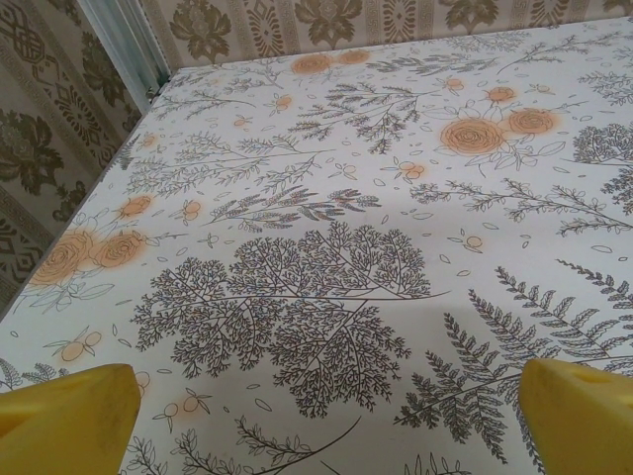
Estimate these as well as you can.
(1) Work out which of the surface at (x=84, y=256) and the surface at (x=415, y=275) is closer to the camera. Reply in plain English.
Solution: The surface at (x=415, y=275) sits closer.
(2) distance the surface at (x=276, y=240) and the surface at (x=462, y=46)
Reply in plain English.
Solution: Around 25.9 centimetres.
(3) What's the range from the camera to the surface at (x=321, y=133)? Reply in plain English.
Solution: 28.9 centimetres.
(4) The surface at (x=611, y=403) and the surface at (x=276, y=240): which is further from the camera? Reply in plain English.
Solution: The surface at (x=276, y=240) is farther.
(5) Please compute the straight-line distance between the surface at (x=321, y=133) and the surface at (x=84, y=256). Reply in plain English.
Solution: Roughly 18.2 centimetres in a straight line.
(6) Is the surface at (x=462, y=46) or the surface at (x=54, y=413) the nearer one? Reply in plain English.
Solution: The surface at (x=54, y=413).
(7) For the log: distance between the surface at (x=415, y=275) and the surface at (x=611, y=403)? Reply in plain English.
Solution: Around 12.7 centimetres.
